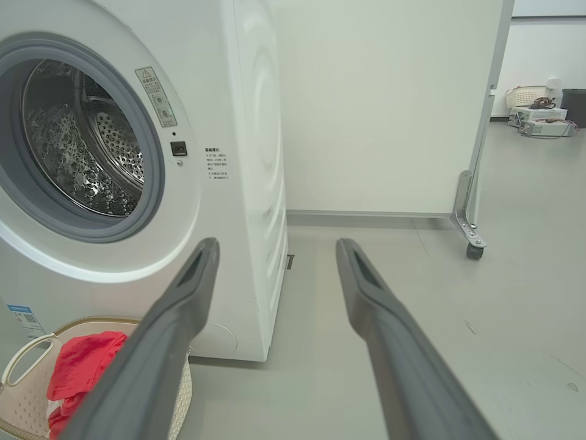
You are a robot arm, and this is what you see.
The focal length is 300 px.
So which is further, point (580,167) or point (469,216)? Point (580,167)
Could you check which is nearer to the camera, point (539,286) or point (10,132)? Point (10,132)
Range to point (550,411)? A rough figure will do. 56 cm
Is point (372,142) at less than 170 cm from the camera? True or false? True
